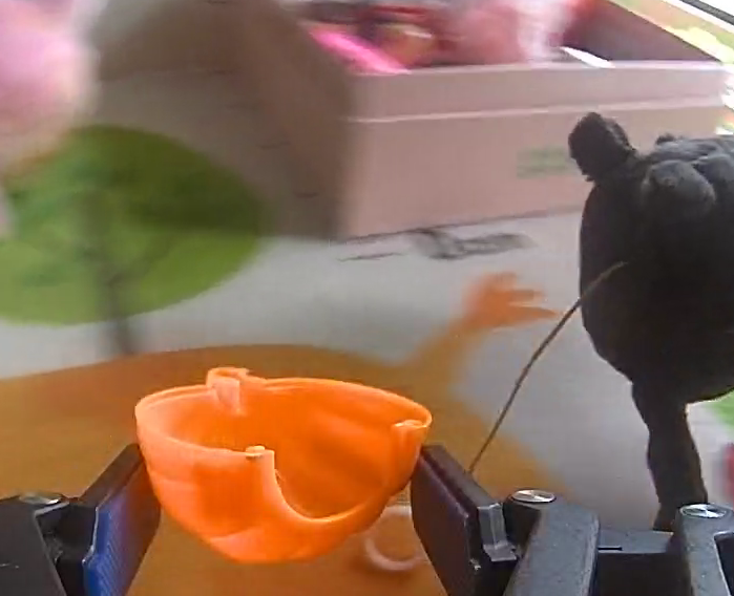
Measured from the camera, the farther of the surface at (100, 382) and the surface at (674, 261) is the surface at (100, 382).
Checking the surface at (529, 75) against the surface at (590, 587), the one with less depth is the surface at (590, 587).
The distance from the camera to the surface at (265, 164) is 0.35 m.
